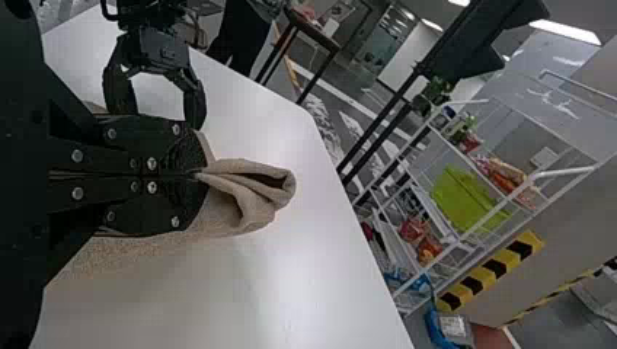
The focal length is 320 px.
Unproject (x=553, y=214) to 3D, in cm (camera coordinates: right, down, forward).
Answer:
(135.9, 23.4, 177.0)

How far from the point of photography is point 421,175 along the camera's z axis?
81.62 inches

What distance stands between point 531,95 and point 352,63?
7.181m

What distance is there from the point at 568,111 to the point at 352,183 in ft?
5.765

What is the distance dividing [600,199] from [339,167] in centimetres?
158.1

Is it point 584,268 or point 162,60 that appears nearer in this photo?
point 162,60

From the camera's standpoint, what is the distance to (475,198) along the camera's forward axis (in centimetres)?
151.7

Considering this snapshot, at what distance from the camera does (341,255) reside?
0.514 m

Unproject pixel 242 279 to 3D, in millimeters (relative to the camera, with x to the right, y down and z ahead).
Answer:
(-82, 123, 363)

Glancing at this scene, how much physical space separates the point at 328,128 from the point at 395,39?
206.84 inches

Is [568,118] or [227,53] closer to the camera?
[568,118]

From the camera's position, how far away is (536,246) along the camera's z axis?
188.9 cm

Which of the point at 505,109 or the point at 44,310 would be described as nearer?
the point at 44,310

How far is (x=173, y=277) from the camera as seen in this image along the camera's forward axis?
0.317 meters

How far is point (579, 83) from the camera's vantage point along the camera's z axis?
73.69 inches

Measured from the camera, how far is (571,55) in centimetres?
230.6

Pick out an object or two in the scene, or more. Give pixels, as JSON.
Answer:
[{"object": "towel", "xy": [248, 195]}]

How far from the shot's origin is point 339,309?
419mm
